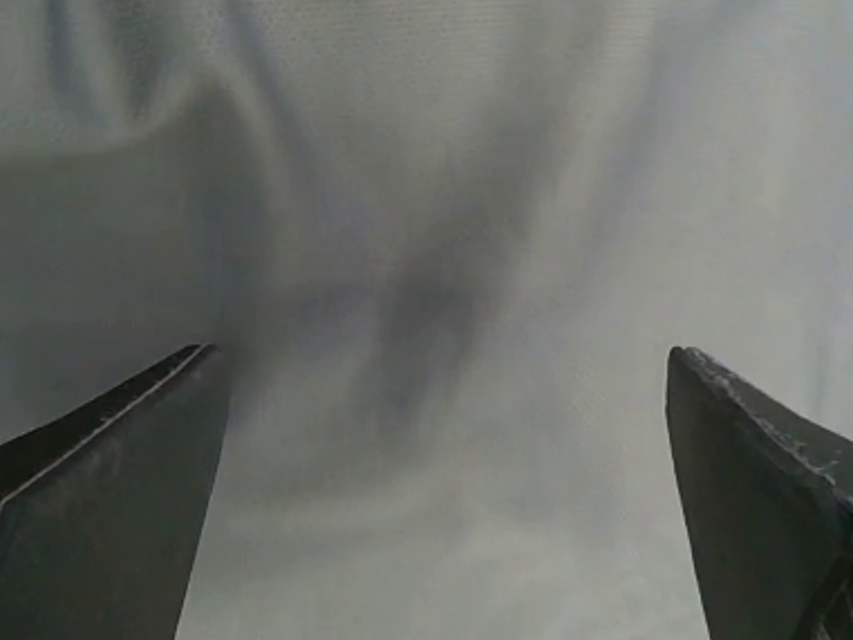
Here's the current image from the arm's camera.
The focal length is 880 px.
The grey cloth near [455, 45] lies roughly 5.7 centimetres from the fingertips.
